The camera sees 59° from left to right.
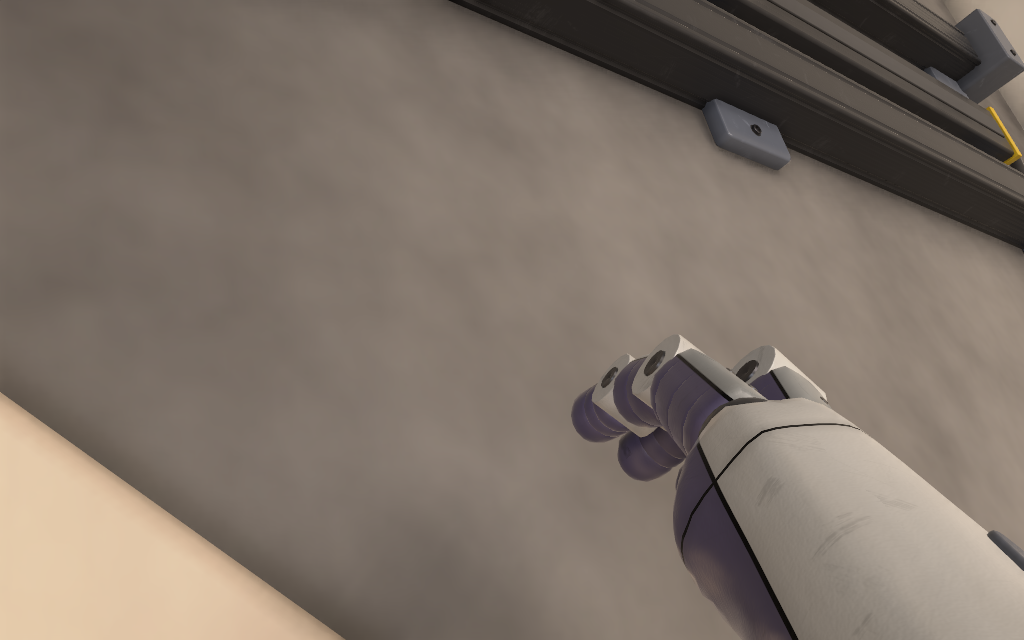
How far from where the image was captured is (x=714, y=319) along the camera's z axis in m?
0.42

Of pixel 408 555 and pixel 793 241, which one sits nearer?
pixel 408 555

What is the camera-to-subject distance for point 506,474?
291mm

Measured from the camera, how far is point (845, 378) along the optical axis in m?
0.46

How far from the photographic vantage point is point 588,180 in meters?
0.41

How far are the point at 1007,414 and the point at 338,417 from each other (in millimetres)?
474

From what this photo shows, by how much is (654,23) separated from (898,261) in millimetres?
251

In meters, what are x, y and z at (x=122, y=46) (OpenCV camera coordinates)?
(-0.125, -0.088, 0.287)

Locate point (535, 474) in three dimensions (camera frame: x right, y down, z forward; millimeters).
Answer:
(8, 52, 299)

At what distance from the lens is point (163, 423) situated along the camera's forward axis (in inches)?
9.09

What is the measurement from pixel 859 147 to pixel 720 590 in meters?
0.54

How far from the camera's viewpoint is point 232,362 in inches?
9.92

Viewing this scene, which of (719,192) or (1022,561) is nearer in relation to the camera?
(1022,561)

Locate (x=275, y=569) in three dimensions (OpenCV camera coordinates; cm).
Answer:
(-6.0, 6.4, 22.9)

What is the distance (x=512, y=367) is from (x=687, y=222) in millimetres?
169

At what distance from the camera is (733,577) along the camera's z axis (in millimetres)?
111

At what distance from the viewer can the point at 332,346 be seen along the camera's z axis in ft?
0.91

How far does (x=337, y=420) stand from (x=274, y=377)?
0.87 inches

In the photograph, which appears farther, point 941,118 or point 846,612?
point 941,118

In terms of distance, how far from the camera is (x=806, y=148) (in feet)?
1.90

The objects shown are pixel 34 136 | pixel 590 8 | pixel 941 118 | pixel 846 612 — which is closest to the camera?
pixel 846 612

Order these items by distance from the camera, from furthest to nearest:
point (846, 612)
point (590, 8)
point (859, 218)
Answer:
point (859, 218), point (590, 8), point (846, 612)

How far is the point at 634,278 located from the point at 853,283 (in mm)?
200
